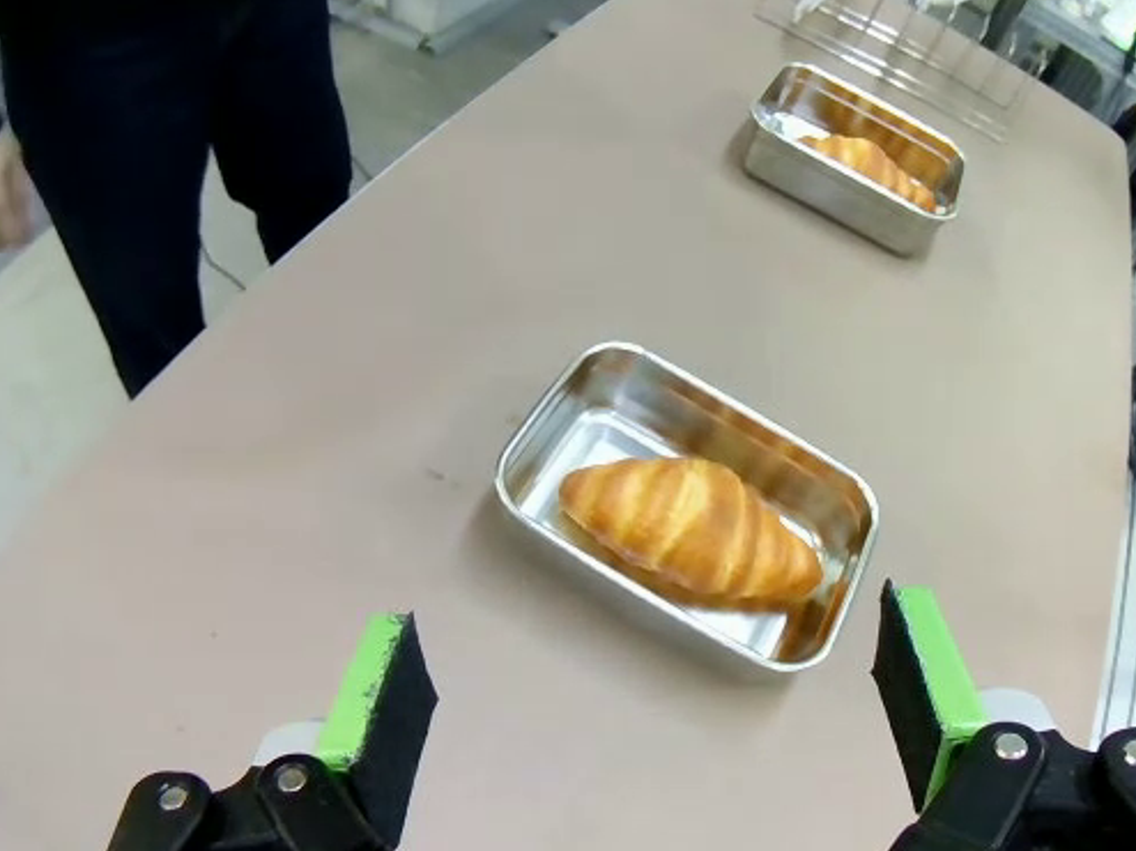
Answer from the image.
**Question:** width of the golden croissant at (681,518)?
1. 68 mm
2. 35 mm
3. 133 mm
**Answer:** 1

